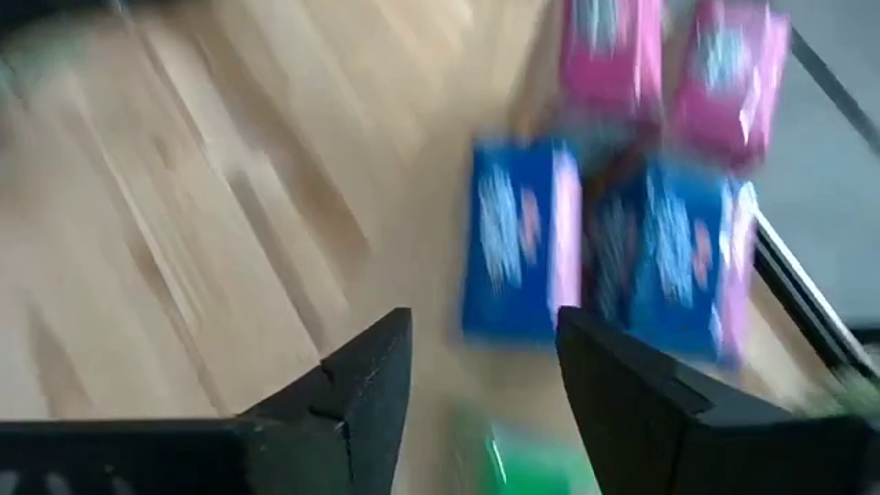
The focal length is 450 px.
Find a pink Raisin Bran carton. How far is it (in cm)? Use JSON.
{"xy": [737, 50], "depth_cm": 17.2}
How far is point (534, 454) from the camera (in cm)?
39.0
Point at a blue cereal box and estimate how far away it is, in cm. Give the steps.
Location: (524, 249)
Edge pixels: (519, 342), (526, 144)
Size in the image = √((526 − 519)² + (342 − 144)²) = 198 px
Actual size ≈ 7.4 cm
Distance = focal length × actual size / size in the image = 450 × 7.4 / 198 = 16.8 cm
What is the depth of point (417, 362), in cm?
40.1
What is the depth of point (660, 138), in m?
0.175
